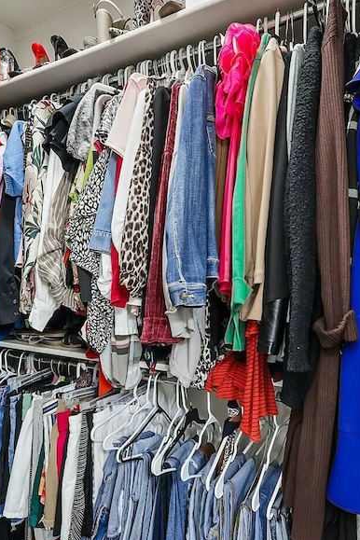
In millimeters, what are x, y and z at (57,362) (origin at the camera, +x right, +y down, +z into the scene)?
(-544, 411, 1766)

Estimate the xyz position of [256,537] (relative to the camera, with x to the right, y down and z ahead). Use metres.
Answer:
(0.20, 0.70, 1.05)

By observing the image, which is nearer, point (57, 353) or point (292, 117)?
point (292, 117)

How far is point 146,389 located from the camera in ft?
4.75

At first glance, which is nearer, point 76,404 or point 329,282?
point 329,282

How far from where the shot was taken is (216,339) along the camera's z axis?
1.14 meters

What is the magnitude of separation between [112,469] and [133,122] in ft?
3.43

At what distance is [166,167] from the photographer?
3.74ft

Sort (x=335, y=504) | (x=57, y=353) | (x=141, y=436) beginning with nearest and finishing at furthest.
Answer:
(x=335, y=504), (x=141, y=436), (x=57, y=353)

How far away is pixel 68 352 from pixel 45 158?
72 centimetres

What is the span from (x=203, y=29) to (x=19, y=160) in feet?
2.55

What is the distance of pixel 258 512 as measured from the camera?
106cm

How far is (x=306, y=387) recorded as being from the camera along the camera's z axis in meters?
0.92

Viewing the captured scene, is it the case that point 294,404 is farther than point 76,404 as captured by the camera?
No

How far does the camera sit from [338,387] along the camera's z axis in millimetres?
888

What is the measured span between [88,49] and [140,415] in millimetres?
1283

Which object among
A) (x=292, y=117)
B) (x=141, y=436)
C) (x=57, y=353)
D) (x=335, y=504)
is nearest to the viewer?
(x=335, y=504)

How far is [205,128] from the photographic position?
1.13 metres

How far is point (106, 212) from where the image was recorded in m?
1.19

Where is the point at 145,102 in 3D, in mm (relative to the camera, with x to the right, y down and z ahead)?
(-105, -481, 1223)

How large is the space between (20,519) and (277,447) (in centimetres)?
96

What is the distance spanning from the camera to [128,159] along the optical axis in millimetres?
1190

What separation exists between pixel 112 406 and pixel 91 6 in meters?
1.88
